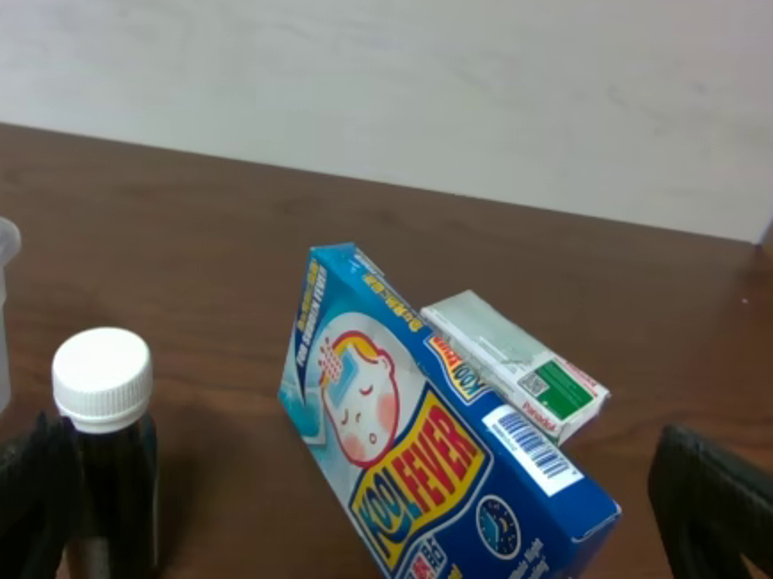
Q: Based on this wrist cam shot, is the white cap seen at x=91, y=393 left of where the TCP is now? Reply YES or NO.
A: YES
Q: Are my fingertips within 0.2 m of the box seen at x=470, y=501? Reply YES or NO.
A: YES
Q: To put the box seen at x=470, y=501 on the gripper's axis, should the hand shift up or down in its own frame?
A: down
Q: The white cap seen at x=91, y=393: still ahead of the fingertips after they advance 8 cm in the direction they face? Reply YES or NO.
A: NO
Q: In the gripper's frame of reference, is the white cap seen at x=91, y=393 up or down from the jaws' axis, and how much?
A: 0.034 m down
